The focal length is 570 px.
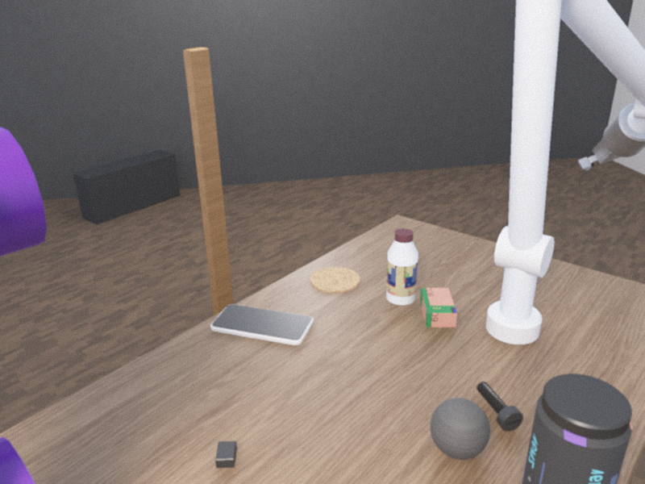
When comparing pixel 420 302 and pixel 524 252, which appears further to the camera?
pixel 420 302

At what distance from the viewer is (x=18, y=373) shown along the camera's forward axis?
7.346ft

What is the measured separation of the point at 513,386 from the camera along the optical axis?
0.755m

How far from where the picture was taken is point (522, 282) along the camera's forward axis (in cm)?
80.8

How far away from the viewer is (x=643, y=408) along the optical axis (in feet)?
2.340

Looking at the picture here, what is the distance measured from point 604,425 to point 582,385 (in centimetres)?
5.1

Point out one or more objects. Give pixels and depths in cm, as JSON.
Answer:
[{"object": "phone", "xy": [263, 324], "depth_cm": 88.4}, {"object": "block", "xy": [226, 454], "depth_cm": 63.8}, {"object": "ball", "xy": [459, 428], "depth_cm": 61.1}, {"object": "jar", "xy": [578, 432], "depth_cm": 49.0}]

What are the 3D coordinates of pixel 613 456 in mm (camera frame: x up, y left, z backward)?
(-187, -254, -493)

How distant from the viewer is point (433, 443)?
2.187ft

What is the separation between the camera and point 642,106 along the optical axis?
88.3 cm

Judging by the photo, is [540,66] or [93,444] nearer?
[540,66]

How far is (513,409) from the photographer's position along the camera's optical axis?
2.207 ft

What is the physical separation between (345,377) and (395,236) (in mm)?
252

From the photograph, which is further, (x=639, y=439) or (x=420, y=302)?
(x=420, y=302)

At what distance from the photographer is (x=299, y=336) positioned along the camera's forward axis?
853 mm

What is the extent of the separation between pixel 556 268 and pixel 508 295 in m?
0.279

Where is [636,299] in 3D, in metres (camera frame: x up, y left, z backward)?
(-0.097, -0.527, -0.948)

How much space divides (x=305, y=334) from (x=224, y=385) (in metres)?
0.153
